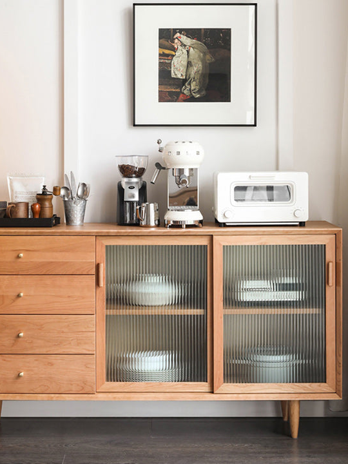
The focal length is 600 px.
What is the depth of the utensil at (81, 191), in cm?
276.0
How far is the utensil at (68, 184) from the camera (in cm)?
276.9
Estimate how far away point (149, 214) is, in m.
2.639
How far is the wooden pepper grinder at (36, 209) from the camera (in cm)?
264.3
